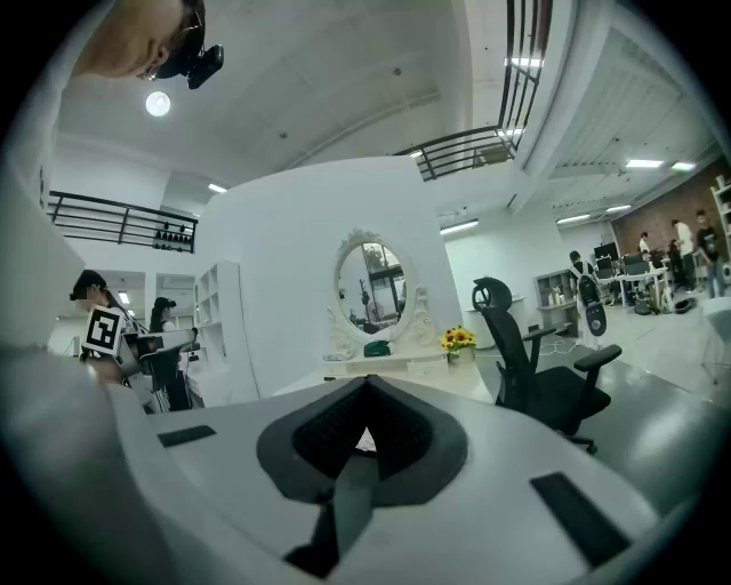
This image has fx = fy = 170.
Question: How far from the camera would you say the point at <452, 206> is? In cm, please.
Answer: 261.7 cm or so.

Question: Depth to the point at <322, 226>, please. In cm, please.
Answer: Somewhere near 119.1 cm.

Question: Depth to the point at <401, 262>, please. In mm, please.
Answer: Its depth is about 941 mm.

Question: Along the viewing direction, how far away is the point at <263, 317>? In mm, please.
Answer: Roughly 1480 mm from the viewpoint.

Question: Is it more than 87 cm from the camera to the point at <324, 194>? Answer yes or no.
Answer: yes

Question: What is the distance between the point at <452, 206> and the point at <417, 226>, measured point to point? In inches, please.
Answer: Close to 91.8 in.

